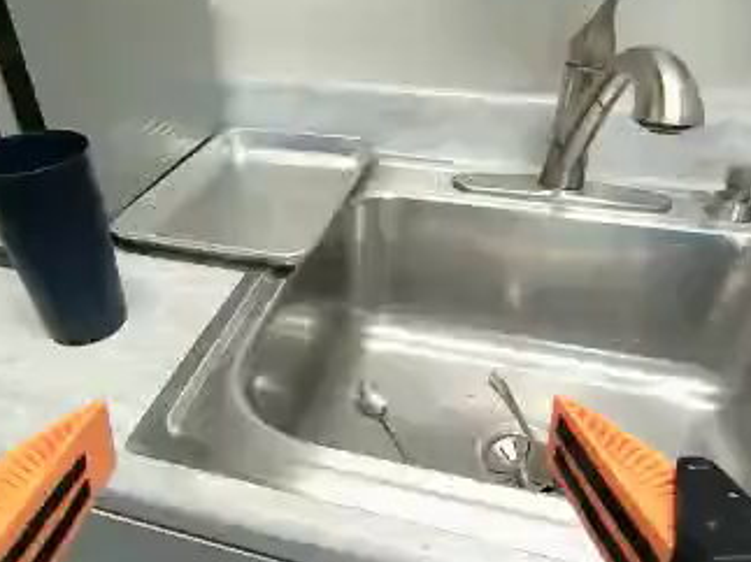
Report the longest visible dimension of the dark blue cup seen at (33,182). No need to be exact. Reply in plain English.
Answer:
In real life, the dark blue cup seen at (33,182) is about 7 in long.
